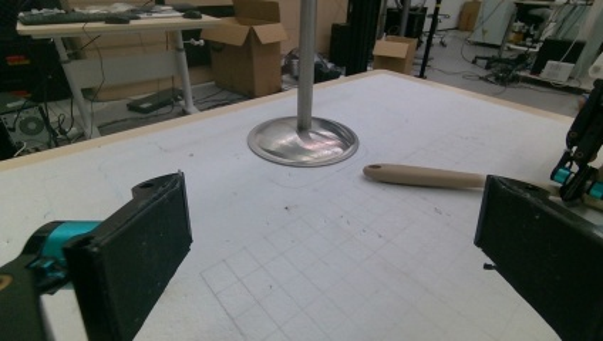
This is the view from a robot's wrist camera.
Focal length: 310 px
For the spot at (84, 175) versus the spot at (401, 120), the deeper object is the spot at (401, 120).
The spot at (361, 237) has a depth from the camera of 26.3 cm.
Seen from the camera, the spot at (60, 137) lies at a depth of 167.2 cm.
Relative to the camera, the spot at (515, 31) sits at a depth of 346.7 cm.
